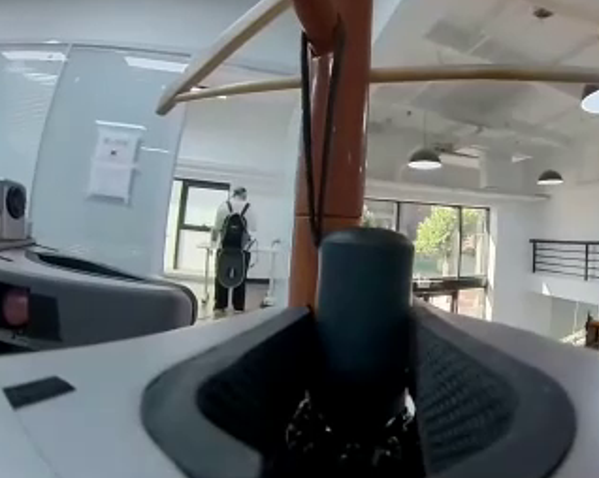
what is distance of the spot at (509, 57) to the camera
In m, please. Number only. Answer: 2.33
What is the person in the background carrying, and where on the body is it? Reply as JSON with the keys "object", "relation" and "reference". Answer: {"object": "black backpack", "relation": "on", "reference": "the person's back"}
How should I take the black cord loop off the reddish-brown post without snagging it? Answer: Lift the loop gently upward until it clears whatever it hangs on, then draw it away from the post.
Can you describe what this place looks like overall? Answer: It is a bright indoor space with white walls, dome-shaped hanging lamps and large windows with greenery outside. In the foreground, a dark upright cylinder sits in a light grey and black shell in front of a reddish-brown post with pale wooden arms. Further back, a person stands facing away from the camera.
